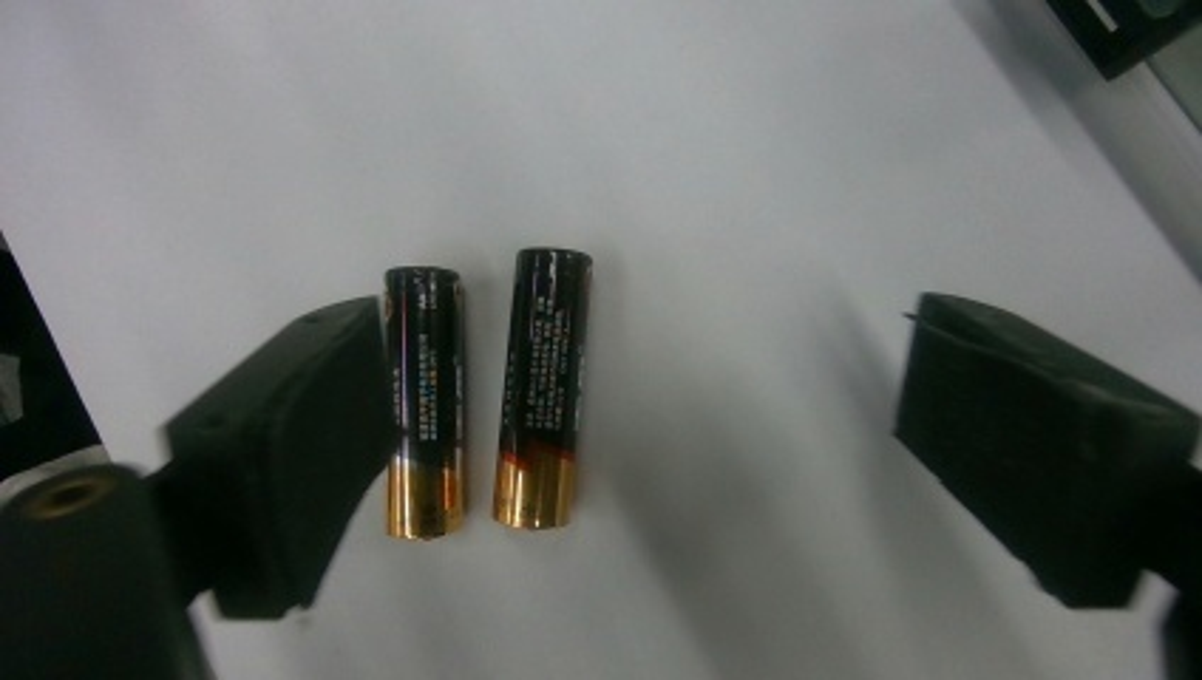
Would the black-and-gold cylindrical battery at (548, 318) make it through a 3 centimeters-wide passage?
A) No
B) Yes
B
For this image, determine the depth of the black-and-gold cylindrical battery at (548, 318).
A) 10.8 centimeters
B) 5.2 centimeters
A
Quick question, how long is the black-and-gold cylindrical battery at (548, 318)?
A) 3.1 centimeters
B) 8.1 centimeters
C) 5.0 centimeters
C
